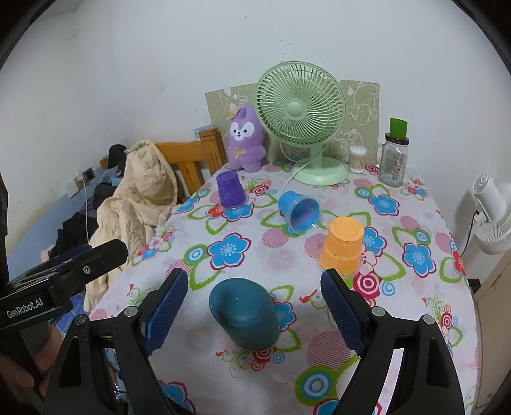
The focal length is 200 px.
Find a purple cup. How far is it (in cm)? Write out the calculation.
Pixel: (231, 192)
Edges: (223, 172), (235, 208)
Size in the image = √((235 − 223)² + (208 − 172)²) = 38 px
True size ≈ 9.3 cm
Distance = focal length × true size ÷ size in the image = 200 × 9.3 ÷ 38 = 48.9 cm
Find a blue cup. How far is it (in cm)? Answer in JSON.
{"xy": [240, 304], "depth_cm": 16.5}
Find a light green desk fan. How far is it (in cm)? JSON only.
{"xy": [300, 102], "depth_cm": 35.6}
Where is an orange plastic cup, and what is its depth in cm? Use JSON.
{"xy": [341, 251], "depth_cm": 25.4}
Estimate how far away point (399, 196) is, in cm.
41.5
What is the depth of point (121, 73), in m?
0.607
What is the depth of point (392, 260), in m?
0.280
